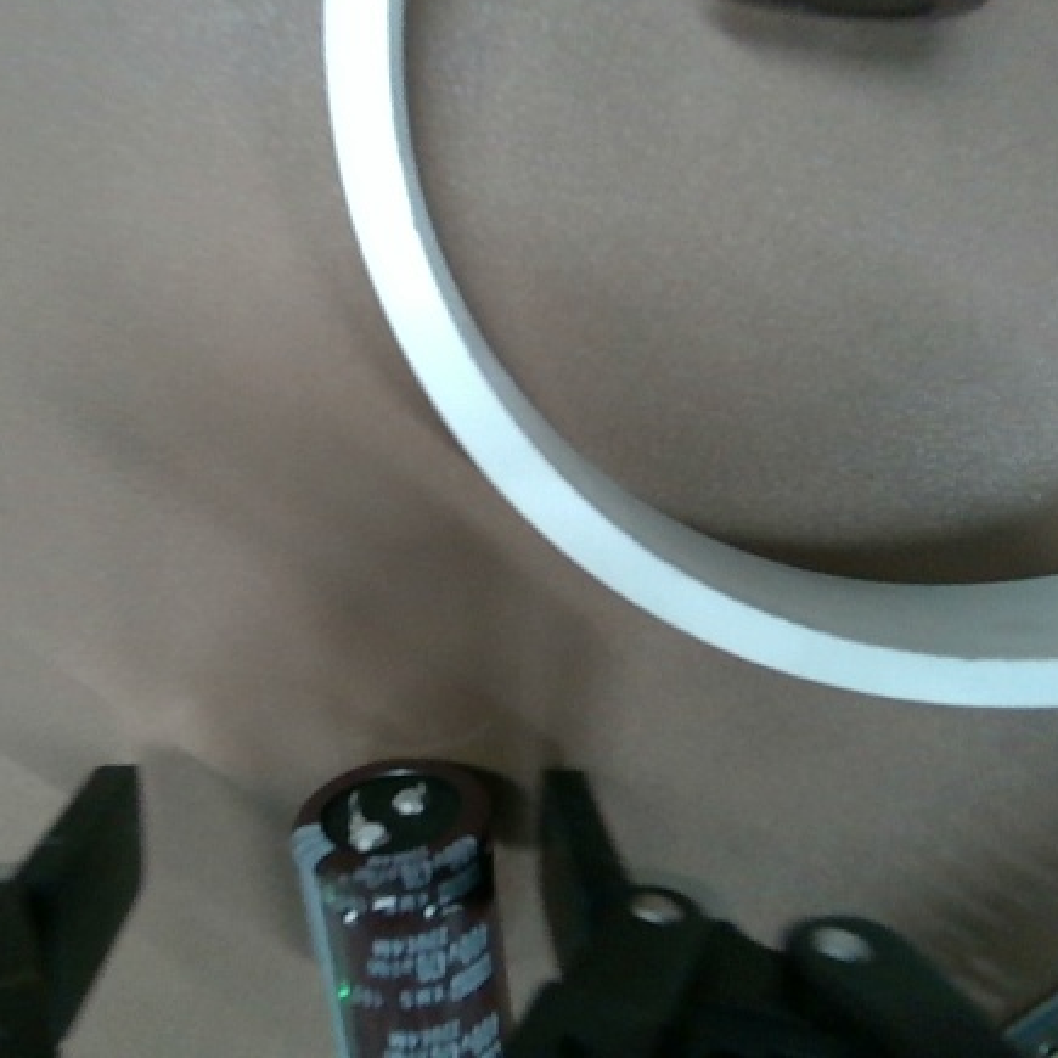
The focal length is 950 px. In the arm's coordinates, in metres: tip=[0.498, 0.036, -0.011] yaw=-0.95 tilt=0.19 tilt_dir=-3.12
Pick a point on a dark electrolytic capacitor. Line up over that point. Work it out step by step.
Dark electrolytic capacitor: at (404, 913)
Where the gripper would land: (337, 840)
Gap right in the image ≈ 0.014 m
Gap up in the image ≈ 0.008 m (measured parallel to the ground, though from here the point appears below the landing spot)
Image right, in the arm's axes = (cos(yaw), sin(yaw)) = (cos(-0.95), sin(-0.95)) = (0.582, -0.813)
Image up, in the arm's axes = (-sin(yaw), cos(yaw)) = (0.813, 0.582)
Move = gap right · image right + gap up · image up = 0.014 · (0.582, -0.813) + 0.008 · (0.813, 0.582) = (0.015, -0.007) m
New position = tip + move = (0.498, 0.036) + (0.015, -0.007) = (0.513, 0.029) m
Distance to move = √(0.015² + (-0.007)²) = 0.017 m
Lined up before moving (within 0.02 m)? 0.017 < 0.02, so yes
